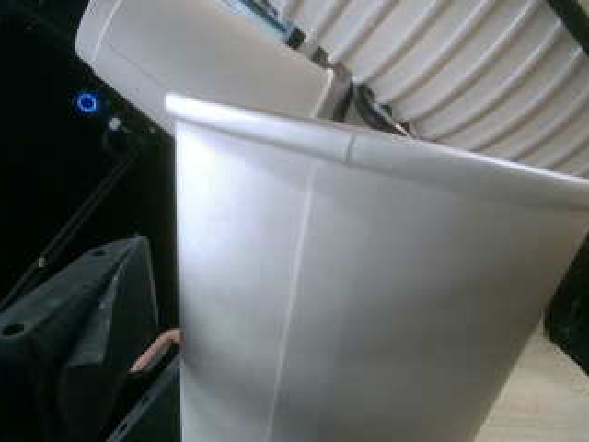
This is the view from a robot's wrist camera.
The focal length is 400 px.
nearer to lens (the surface at x=155, y=21 / the surface at x=34, y=172) = surface at x=155, y=21
depth of the surface at x=157, y=153 (meters) = 1.505
depth reading for the surface at x=483, y=61 (meters) = 0.137
distance camera to the surface at x=129, y=284 (meters) = 0.077
closer: the surface at x=148, y=406 or the surface at x=264, y=269 = surface at x=264, y=269
